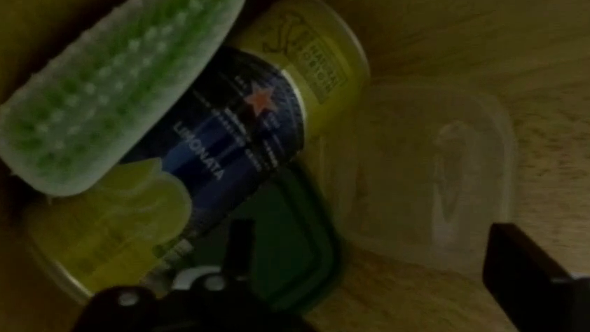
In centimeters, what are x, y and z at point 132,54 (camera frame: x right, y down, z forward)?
(-5.4, -3.6, 16.8)

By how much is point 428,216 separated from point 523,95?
0.234 feet

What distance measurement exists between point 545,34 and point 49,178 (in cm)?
18.5

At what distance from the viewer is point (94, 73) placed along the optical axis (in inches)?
6.42

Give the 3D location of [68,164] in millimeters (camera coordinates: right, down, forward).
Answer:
(-74, -1, 164)

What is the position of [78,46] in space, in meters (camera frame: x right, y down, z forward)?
(-0.069, -0.038, 0.161)

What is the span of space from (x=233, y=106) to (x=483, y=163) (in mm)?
114

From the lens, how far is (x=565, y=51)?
200 mm

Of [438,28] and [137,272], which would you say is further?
[438,28]

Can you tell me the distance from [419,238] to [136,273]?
14.2cm

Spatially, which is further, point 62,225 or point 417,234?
point 417,234

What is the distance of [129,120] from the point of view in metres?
0.17

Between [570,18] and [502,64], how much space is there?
3.1 centimetres

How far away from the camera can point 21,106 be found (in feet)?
0.51

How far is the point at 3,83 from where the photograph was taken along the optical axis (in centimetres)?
15.9

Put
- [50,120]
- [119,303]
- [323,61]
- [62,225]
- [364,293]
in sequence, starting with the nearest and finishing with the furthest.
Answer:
1. [119,303]
2. [50,120]
3. [62,225]
4. [323,61]
5. [364,293]

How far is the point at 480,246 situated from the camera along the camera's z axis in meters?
0.24

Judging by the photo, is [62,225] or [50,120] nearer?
[50,120]

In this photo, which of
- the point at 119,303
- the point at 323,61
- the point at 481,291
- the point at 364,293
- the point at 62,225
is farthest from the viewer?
the point at 364,293

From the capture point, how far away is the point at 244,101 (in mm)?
193

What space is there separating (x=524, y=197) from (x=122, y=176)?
171mm

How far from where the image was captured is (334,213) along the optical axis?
0.28 meters

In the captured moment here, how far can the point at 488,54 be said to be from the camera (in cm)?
21.7
